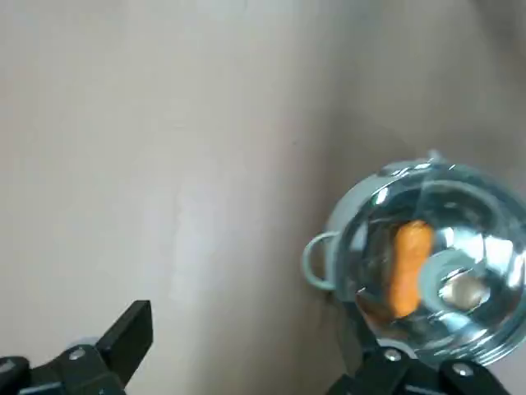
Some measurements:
Q: How far is the lid from my fingertips? Answer in a sentence.
A: The lid lies roughly 37.8 cm from the fingertips.
